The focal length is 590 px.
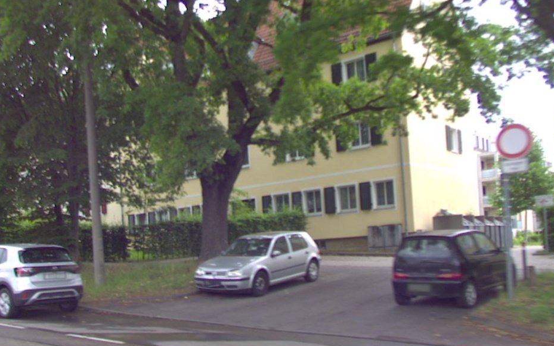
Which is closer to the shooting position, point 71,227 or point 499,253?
point 499,253

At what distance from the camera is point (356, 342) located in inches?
360

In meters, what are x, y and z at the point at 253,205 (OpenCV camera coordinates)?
(-1.28, 1.67, 32.05)

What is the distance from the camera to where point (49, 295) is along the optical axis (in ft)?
38.9

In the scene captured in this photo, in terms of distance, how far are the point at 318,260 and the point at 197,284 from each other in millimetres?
3792

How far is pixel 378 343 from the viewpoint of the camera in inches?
352

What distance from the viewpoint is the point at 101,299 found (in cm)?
1430

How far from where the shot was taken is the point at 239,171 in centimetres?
1910

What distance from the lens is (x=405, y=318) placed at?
10.8m

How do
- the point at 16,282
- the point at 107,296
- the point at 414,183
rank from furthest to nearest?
the point at 414,183 → the point at 107,296 → the point at 16,282

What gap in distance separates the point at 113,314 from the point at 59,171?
792 centimetres

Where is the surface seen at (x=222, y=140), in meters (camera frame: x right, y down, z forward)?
(-1.41, -0.80, 15.40)

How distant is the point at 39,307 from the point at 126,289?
372 cm

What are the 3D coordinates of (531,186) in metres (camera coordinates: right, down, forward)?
(16.22, 0.96, 40.50)

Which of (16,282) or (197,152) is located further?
(197,152)

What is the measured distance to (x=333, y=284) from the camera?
16465 mm

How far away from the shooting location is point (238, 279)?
13885 millimetres

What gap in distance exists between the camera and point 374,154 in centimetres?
2833

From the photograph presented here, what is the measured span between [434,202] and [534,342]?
21.0 metres

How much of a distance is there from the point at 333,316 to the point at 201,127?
20.3 feet

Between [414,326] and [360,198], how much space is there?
60.1ft

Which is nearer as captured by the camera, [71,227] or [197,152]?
[197,152]

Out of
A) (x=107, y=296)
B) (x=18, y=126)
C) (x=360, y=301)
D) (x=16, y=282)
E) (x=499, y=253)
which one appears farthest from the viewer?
(x=18, y=126)
